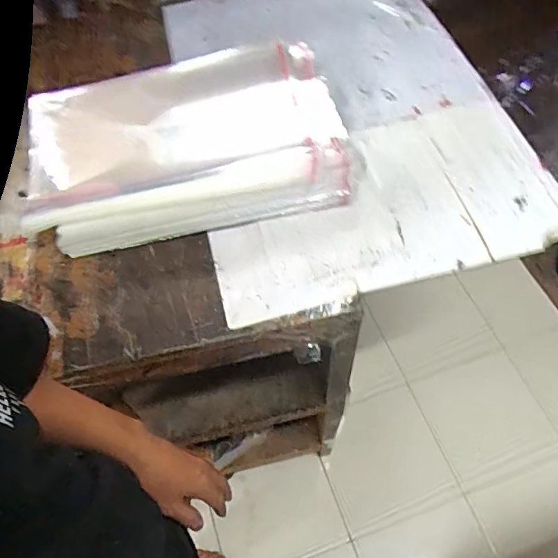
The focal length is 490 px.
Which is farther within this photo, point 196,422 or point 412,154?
point 196,422

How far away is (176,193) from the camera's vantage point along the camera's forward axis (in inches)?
25.12

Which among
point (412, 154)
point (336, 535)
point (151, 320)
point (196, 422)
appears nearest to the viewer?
point (151, 320)

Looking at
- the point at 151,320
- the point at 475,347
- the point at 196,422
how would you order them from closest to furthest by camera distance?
the point at 151,320 < the point at 196,422 < the point at 475,347

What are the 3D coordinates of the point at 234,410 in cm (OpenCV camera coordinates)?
(-8.1, 23.9, 88.1)

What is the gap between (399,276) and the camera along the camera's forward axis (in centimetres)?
58.8

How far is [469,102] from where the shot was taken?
0.748 metres

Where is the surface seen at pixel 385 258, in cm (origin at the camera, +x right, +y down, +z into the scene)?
(13.2, -2.5, 60.3)

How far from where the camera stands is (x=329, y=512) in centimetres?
123.2

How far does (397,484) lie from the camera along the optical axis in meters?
1.254

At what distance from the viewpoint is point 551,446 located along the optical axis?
1254mm

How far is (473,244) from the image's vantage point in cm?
60.6

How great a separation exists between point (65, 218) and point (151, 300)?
158 millimetres

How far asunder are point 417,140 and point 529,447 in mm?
946

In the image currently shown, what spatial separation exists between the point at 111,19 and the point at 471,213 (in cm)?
84.0

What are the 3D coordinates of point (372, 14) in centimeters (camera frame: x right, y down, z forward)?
(17.8, -50.2, 92.2)

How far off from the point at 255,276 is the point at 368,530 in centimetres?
88.8

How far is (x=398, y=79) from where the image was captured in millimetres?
812

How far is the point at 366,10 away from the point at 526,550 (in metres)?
1.259

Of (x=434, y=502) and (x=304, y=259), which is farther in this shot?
(x=434, y=502)

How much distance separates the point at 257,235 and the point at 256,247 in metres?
0.017

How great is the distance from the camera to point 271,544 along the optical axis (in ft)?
3.976

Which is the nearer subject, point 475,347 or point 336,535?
point 336,535
